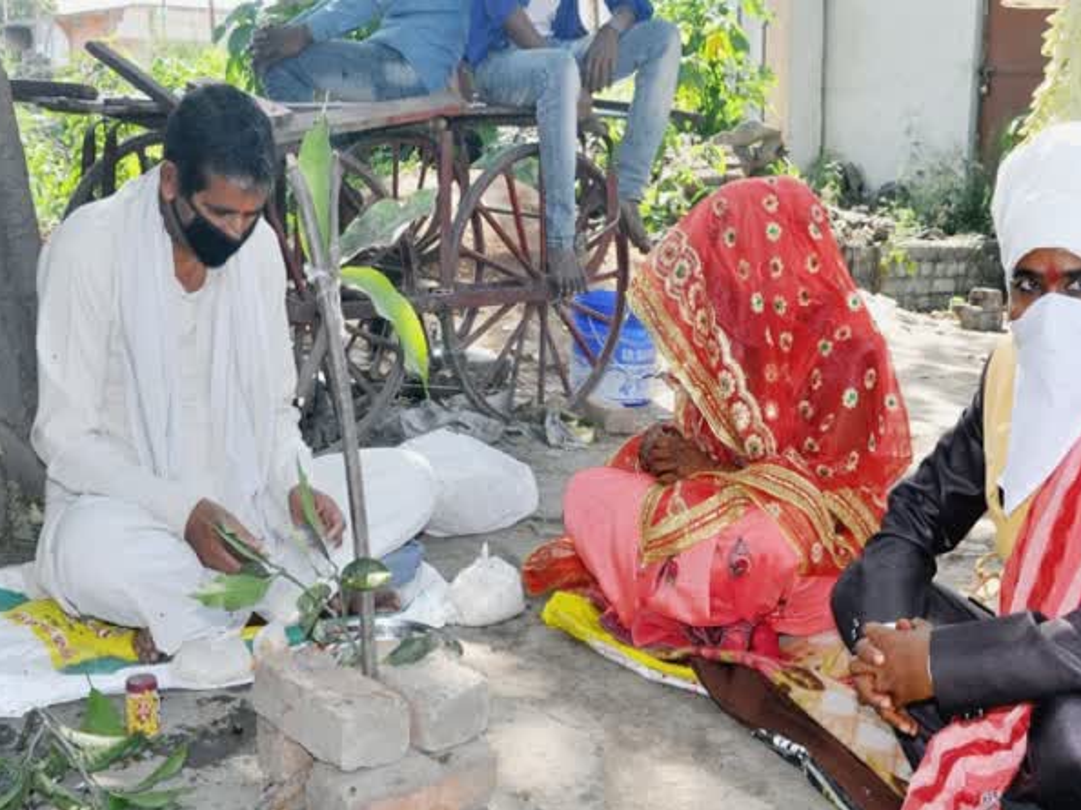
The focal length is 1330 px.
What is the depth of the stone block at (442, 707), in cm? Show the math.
Endpoints: (425, 656), (467, 743)
Real span: about 17.7 cm
Span in the image = sqrt((467 - 425)^2 + (743 - 656)^2) = 97 px
Distance from the camera = focal length * real span / span in the image = 1330 * 17.7 / 97 = 242.7 cm
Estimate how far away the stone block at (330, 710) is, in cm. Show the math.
Endpoints: (254, 669), (408, 751)
Real span: about 30.9 cm
Span in the image = sqrt((408 - 254)^2 + (751 - 669)^2) = 174 px
Distance from the camera = focal length * real span / span in the image = 1330 * 30.9 / 174 = 236.2 cm
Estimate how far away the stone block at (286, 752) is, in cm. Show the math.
Endpoints: (256, 718), (312, 764)
Real span: about 13.7 cm
Span in the image = sqrt((312 - 256)^2 + (764 - 718)^2) = 72 px
Distance from the camera = focal length * real span / span in the image = 1330 * 13.7 / 72 = 253.1 cm
